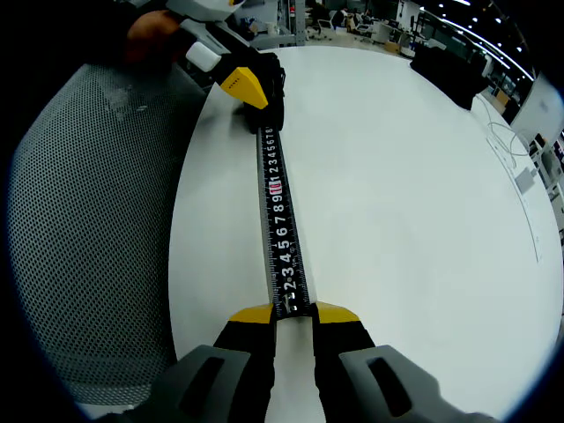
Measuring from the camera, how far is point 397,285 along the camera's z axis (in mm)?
128

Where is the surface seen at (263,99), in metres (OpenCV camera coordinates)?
(-0.025, -0.109, 0.148)

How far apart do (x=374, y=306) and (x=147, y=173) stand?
0.254 meters

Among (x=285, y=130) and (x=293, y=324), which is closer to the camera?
(x=293, y=324)

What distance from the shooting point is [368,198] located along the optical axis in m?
0.161

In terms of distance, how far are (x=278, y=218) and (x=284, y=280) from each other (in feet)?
0.152

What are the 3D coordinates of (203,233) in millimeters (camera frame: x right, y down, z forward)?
(-77, 15, 154)

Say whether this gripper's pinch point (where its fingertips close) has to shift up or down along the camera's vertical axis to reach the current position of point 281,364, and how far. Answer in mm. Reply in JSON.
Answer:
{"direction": "down", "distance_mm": 48}

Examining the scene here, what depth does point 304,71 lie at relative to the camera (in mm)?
283

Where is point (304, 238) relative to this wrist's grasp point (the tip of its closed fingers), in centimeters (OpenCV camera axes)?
(0.8, -4.5, 2.3)

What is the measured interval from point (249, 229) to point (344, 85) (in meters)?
0.289

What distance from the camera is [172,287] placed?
0.439 ft

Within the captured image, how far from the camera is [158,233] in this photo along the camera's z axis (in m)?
0.160

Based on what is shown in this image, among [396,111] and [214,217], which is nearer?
[214,217]

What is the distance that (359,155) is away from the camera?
183 mm

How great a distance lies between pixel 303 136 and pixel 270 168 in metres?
0.066

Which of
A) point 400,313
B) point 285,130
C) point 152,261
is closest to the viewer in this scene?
point 400,313

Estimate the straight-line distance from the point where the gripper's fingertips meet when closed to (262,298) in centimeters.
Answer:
2.5

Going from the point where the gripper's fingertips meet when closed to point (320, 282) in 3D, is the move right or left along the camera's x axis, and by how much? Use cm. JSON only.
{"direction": "right", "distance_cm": 1.9}

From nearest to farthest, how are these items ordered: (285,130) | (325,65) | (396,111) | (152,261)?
(152,261) → (285,130) → (396,111) → (325,65)

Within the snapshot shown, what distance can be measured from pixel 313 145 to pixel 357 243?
11.3 cm

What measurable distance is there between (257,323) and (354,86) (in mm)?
353

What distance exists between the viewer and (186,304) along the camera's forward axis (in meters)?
0.128

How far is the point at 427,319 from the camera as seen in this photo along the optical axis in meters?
0.111

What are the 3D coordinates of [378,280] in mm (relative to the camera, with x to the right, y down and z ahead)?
(71, 51, 131)

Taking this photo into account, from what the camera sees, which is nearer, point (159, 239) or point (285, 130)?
point (159, 239)

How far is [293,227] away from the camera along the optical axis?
13.8 centimetres
